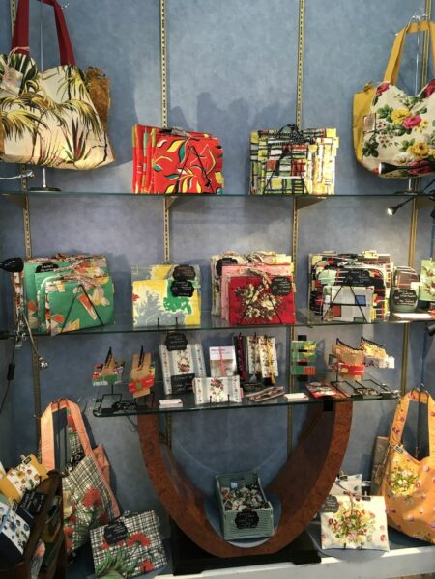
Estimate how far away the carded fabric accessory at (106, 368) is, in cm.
206.6
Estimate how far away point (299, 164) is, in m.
1.782
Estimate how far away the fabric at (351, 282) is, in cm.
200.9
